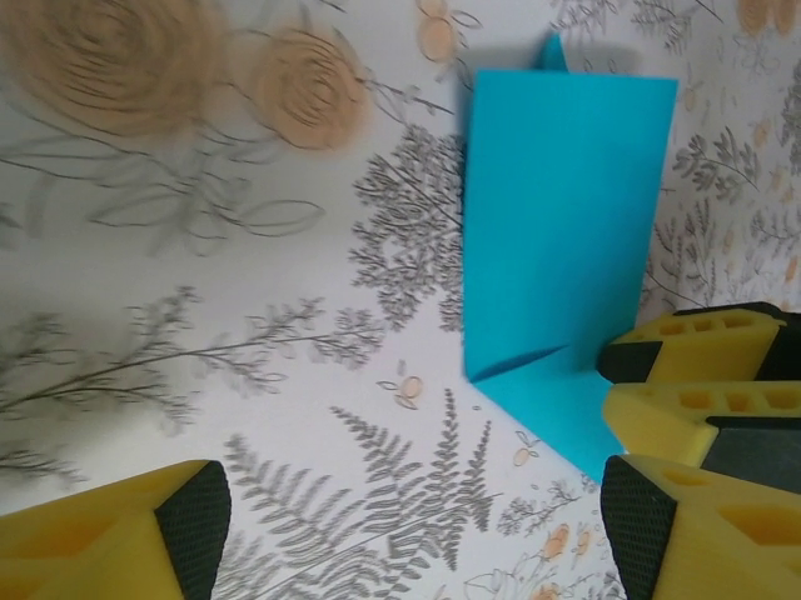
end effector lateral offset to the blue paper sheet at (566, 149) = 52 millimeters right
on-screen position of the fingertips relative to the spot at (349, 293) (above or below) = below
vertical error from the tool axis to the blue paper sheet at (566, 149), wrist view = 46 millimeters up
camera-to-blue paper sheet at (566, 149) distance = 164 millimeters
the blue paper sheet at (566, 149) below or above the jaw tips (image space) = above
